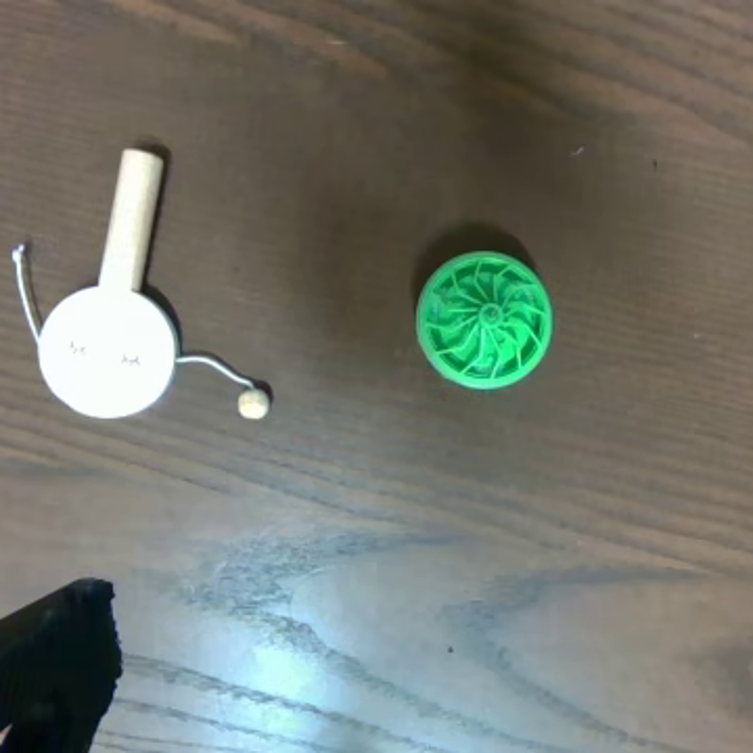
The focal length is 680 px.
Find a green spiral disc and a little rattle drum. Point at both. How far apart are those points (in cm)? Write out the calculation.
Green spiral disc: at (484, 306), depth ≈ 25.2 cm
Little rattle drum: at (107, 341), depth ≈ 25.8 cm
Gap in the image plane ≈ 14.4 cm
Depth gap = 25.8 − 25.2 = 0.6 cm
Straight-line distance = √(gap in the image plane² + depth gap²) = √(14.4² + 0.6²) = 14.4 cm
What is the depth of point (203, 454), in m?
0.270
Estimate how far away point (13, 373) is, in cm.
26.5
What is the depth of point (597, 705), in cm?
28.0
